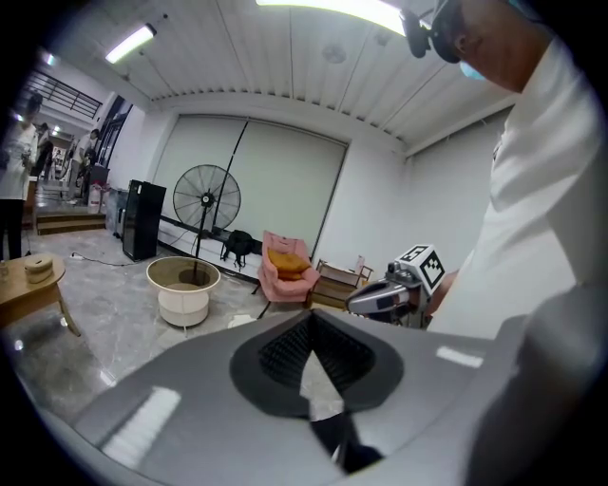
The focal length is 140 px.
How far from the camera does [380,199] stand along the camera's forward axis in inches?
79.44

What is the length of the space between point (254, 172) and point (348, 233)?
1.766m

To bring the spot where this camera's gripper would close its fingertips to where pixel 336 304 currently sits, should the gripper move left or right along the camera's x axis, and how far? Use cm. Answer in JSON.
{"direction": "right", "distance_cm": 43.0}

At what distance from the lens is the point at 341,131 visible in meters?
1.836

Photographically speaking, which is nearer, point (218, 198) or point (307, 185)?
point (218, 198)

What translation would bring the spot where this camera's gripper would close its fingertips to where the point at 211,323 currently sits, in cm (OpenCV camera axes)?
(-87.4, 69.0, 95.9)

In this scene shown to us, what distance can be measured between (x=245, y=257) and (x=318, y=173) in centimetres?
174.5

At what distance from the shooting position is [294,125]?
6.564 feet

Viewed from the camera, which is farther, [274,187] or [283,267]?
[274,187]

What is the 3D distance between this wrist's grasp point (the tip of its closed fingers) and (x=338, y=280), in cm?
205.7

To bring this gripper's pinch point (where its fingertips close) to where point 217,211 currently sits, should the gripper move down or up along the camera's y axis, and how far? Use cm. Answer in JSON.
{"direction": "up", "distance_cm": 41.7}

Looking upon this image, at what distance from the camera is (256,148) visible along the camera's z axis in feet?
6.769

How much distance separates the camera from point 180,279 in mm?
1117

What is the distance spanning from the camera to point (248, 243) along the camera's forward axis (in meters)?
2.043

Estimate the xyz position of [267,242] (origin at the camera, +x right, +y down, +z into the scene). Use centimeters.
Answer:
(-48.5, 0.4, 175.8)

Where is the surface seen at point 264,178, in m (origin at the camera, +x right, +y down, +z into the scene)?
(-0.663, -1.013, 2.132)

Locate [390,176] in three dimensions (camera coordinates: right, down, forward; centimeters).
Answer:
(136.0, -106.6, 199.1)

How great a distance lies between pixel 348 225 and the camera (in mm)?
2037

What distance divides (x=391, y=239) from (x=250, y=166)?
2.537 m

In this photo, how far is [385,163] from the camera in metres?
1.965

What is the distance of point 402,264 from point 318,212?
205.3cm

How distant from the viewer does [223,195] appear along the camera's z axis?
4.834ft

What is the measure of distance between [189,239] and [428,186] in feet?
12.070

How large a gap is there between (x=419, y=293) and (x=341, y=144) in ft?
8.509

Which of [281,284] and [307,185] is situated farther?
[307,185]
